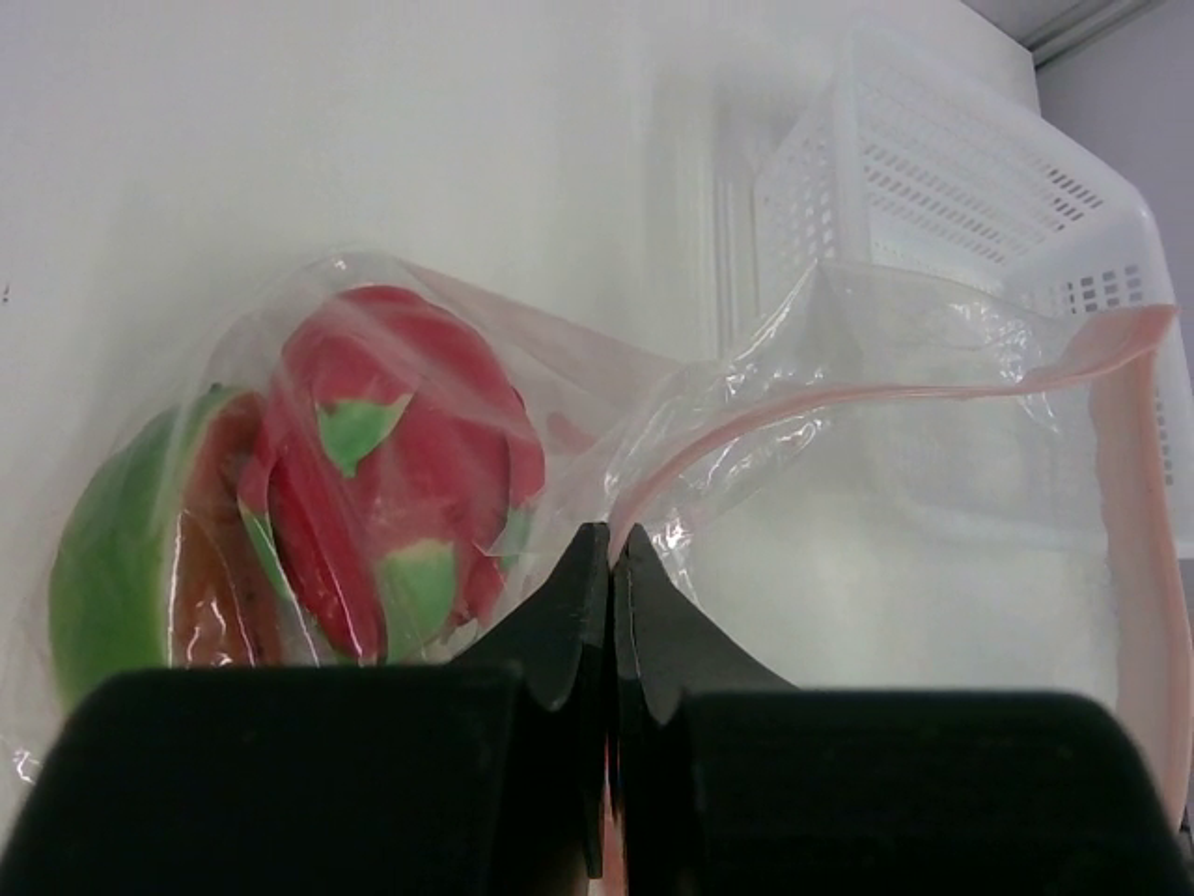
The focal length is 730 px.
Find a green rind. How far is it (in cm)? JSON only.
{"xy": [109, 577], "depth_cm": 19.0}
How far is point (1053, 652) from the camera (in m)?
0.54
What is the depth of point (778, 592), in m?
0.40
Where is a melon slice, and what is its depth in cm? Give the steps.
Position in the image: (159, 583)
Opposite edges: (58, 553), (248, 537)
Apparent span = sqrt((248 - 58)^2 + (553 - 537)^2) = 191 px
Actual span: about 5.0 cm
Depth = focal length * actual span / apparent span = 730 * 5.0 / 191 = 19.1 cm
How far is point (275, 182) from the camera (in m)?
0.29
